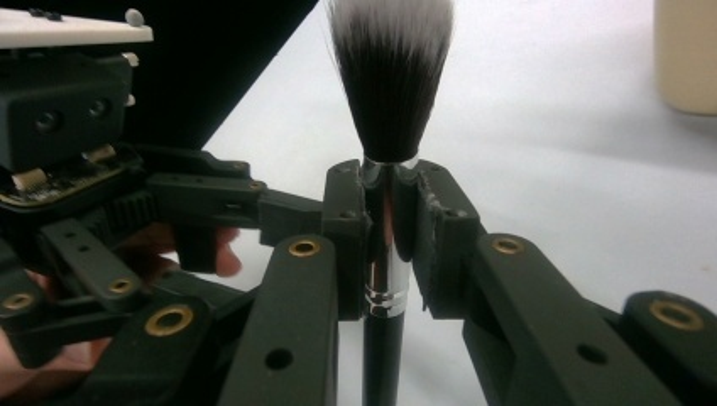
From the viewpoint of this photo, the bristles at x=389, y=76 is 7.6 cm away.
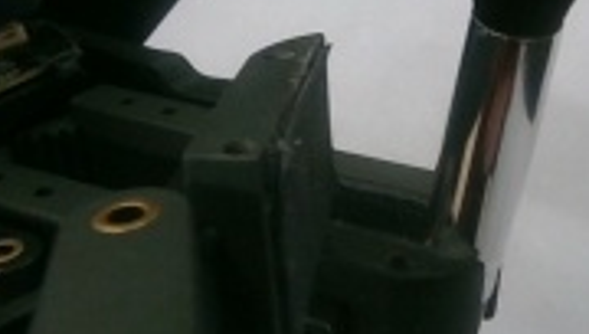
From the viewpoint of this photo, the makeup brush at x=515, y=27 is 8.0 cm away.
